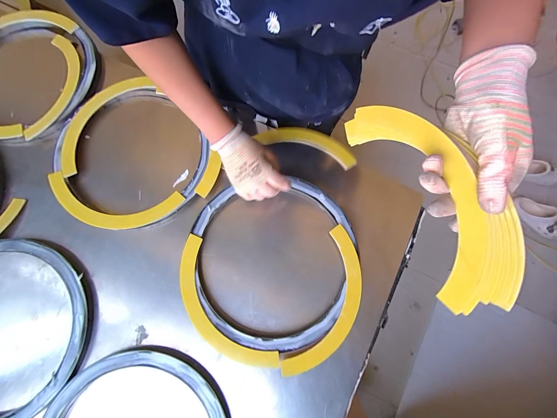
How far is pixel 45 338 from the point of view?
0.473 metres

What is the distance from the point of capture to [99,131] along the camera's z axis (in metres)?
0.559

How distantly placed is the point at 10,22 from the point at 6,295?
66.7cm

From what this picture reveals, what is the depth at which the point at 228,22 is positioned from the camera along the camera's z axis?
0.282 metres

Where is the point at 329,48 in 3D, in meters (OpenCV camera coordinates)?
(0.060, -0.191, 0.293)

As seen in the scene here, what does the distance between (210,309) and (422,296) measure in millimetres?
1110

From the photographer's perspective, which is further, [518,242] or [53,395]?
[53,395]

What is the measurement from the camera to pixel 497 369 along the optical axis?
1139 millimetres

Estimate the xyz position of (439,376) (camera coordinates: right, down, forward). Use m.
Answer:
(0.763, 0.794, 1.160)

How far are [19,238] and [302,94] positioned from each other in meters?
0.635

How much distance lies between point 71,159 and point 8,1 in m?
2.284

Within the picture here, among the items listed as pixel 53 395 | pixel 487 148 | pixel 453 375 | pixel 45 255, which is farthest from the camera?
pixel 453 375

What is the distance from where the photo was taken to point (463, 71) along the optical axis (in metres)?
0.263

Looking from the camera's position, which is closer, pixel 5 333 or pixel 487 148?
pixel 487 148

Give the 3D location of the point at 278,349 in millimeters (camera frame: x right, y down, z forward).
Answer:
(0, 257, 449)

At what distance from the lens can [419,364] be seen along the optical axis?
1.186 metres

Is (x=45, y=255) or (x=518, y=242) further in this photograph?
(x=45, y=255)

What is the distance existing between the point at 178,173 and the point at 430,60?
64.66 inches

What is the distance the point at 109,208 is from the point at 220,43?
387 millimetres

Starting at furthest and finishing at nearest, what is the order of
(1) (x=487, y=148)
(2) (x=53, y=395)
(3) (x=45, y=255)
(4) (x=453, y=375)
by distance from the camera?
(4) (x=453, y=375) > (3) (x=45, y=255) > (2) (x=53, y=395) > (1) (x=487, y=148)

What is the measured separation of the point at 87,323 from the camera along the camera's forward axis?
1.531 feet

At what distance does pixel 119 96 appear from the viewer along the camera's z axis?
0.567 meters

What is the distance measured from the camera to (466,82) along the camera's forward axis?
25.9 cm
